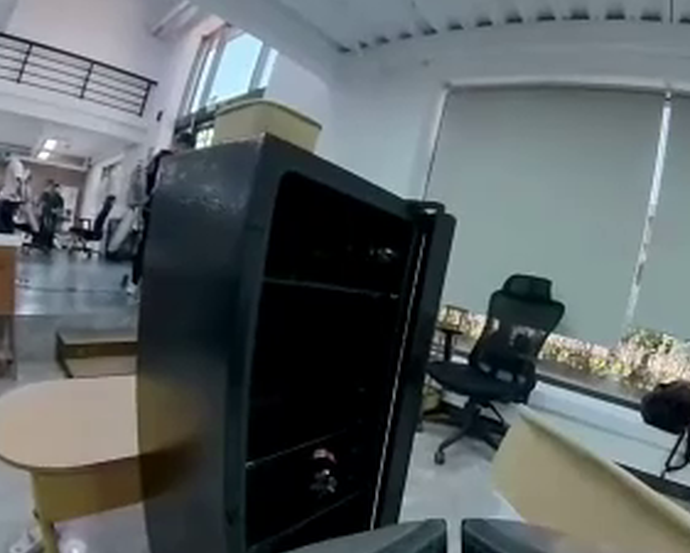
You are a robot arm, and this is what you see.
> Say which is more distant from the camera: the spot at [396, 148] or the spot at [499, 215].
The spot at [396, 148].
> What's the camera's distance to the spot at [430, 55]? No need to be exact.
2.5 m.
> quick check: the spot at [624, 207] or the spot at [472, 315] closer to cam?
The spot at [624, 207].
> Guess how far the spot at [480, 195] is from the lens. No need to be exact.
2.2 m.
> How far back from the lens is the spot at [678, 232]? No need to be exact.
1.4 m.
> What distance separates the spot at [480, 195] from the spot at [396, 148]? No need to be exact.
0.7 m.
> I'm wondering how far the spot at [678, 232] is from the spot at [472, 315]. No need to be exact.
1.3 m.
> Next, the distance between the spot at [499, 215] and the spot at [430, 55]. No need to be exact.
1.3 m.
